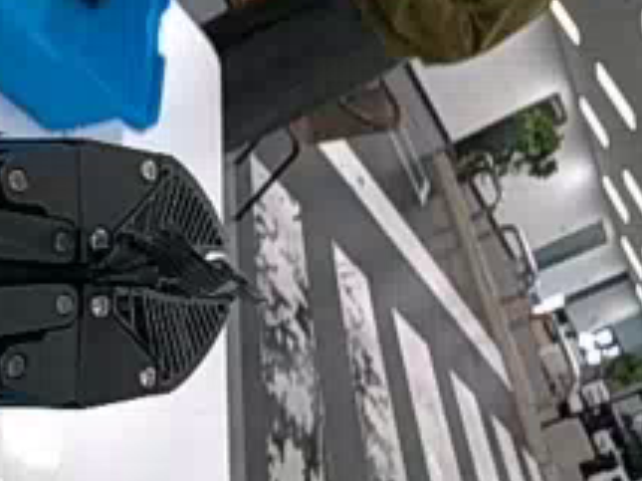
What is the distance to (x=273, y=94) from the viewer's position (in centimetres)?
162.0

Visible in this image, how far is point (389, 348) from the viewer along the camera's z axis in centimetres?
360.2

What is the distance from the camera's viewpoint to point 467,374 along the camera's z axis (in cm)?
504.5

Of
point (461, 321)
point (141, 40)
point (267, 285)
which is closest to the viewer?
point (141, 40)

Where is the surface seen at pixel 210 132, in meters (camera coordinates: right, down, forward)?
(-0.127, -0.128, 0.819)

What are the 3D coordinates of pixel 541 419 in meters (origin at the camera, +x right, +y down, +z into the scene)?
(2.428, 1.977, 6.773)

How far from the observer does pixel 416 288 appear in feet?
15.610

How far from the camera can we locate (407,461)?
10.047ft

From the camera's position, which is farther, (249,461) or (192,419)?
(249,461)

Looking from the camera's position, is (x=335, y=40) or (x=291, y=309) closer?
(x=335, y=40)

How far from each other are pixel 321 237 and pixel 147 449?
2943mm

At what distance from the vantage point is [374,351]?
3.350 metres

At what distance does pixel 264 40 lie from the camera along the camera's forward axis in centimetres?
160.2

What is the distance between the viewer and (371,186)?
4.945 metres

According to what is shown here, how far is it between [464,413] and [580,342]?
3980mm

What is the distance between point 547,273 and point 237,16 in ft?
22.747

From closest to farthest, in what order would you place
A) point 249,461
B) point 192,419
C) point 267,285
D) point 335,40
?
point 192,419, point 335,40, point 249,461, point 267,285

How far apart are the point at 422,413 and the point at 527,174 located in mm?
5050

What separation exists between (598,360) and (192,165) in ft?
26.038

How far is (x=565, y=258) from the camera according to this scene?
25.447ft

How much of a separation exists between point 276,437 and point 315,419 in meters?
0.320

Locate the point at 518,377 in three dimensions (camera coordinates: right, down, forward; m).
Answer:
(2.147, 1.500, 6.772)

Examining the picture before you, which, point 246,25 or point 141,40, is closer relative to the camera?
point 141,40
